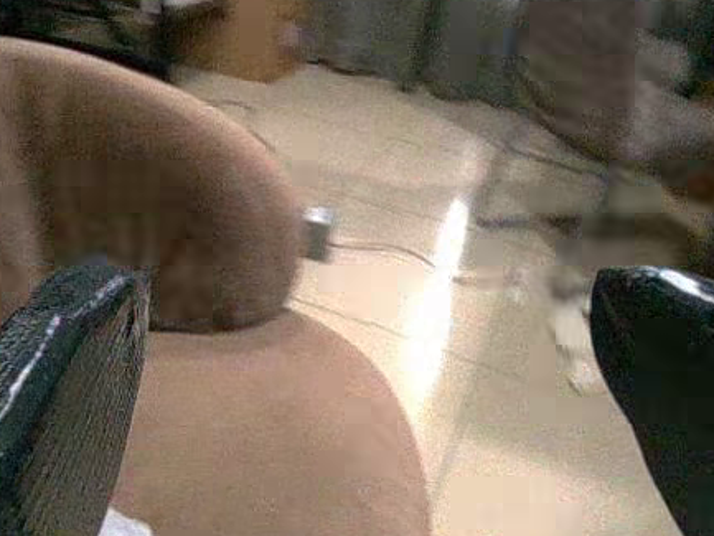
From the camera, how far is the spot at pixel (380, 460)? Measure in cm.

65.4cm

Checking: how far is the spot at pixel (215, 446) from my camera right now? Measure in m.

0.620m

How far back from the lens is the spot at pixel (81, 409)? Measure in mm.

73mm

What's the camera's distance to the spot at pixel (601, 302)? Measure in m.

0.106m

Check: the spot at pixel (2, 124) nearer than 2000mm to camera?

Yes

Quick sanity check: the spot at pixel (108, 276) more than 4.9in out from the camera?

No

